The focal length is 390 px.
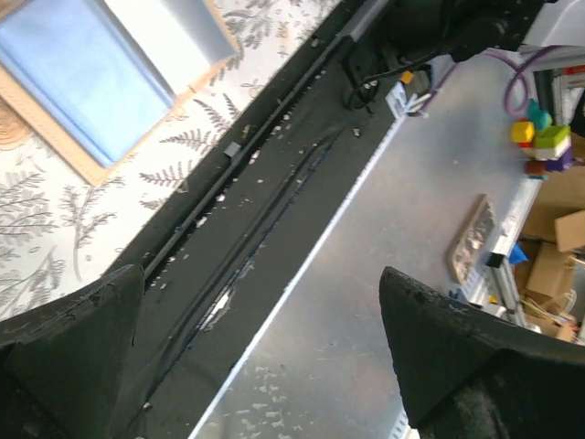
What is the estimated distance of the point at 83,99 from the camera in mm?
233

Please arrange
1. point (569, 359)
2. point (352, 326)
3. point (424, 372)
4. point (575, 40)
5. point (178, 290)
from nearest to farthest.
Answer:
point (569, 359) < point (424, 372) < point (178, 290) < point (575, 40) < point (352, 326)

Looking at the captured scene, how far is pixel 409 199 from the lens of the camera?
52.2 centimetres

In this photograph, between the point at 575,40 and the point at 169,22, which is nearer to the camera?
the point at 169,22

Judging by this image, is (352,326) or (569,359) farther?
(352,326)

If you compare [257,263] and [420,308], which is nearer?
[420,308]

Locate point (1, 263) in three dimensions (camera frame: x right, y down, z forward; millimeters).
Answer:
(-175, 27, 221)

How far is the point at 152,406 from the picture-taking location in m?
0.299

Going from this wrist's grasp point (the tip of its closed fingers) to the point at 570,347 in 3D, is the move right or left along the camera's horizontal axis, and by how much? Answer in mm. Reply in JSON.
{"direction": "right", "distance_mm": 65}

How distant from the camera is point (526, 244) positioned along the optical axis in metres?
3.290

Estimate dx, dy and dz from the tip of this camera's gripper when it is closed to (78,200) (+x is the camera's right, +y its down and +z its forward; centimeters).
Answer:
(-12.7, -3.3, 9.8)

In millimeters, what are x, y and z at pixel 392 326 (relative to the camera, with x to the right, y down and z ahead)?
(33, 36, 134)

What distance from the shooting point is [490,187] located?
697mm

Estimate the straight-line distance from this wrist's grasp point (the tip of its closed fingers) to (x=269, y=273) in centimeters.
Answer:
22.1

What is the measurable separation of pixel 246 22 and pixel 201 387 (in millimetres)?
308

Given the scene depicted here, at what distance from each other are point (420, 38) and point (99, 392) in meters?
0.430

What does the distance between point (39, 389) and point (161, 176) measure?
0.224 meters

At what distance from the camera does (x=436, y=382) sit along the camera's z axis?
10.0 centimetres

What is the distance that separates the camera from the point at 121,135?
25.2cm

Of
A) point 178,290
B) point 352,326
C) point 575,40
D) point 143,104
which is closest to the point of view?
point 143,104

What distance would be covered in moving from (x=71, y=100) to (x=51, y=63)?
0.022 meters

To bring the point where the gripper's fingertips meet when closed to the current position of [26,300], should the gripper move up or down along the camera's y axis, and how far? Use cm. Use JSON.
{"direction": "down", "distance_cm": 3.0}

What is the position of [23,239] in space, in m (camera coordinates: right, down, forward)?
(-0.165, 0.012, 0.228)

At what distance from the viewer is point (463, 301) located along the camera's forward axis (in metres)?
0.653

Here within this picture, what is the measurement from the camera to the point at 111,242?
0.870ft

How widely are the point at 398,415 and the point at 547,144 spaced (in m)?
0.536

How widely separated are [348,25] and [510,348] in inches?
15.72
